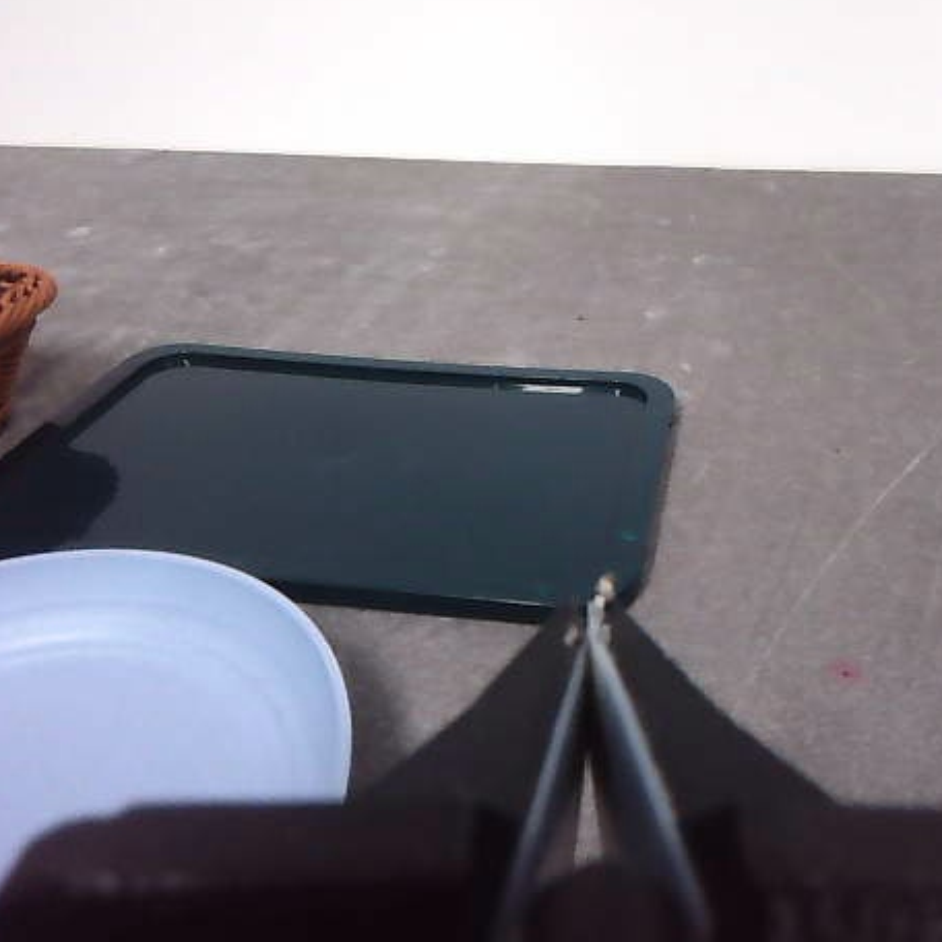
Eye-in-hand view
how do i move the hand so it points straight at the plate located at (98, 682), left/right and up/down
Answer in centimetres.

15.3 left; 10.2 down

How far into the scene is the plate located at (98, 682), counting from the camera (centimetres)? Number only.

29.0

